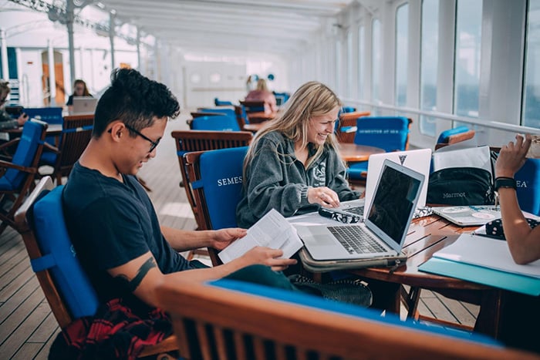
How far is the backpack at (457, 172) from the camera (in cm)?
205.7
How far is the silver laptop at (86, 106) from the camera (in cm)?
694.5
